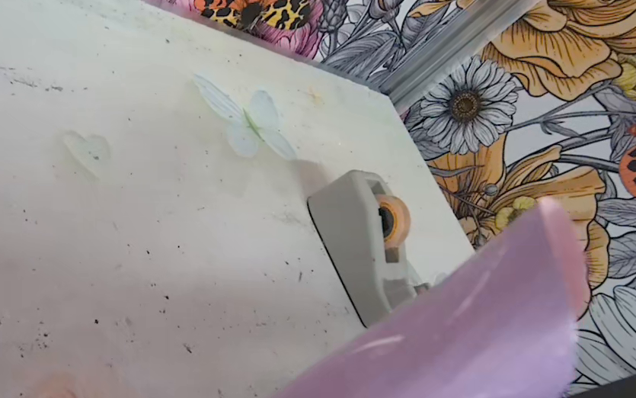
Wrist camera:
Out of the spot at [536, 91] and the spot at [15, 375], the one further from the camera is the spot at [536, 91].
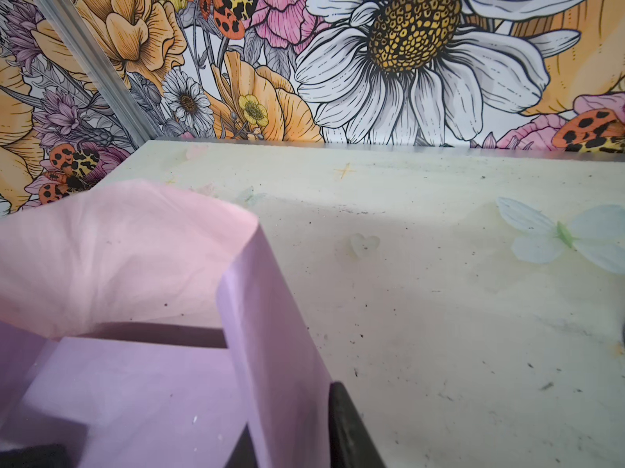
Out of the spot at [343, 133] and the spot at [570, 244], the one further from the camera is the spot at [343, 133].
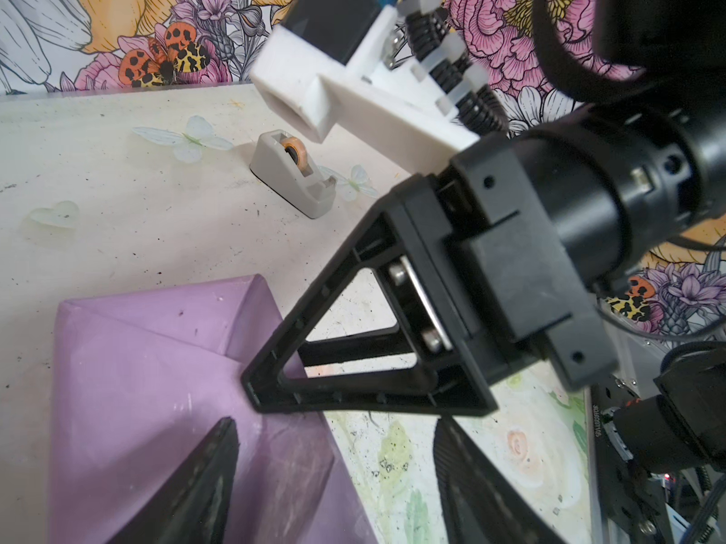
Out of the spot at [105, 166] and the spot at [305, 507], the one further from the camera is the spot at [105, 166].
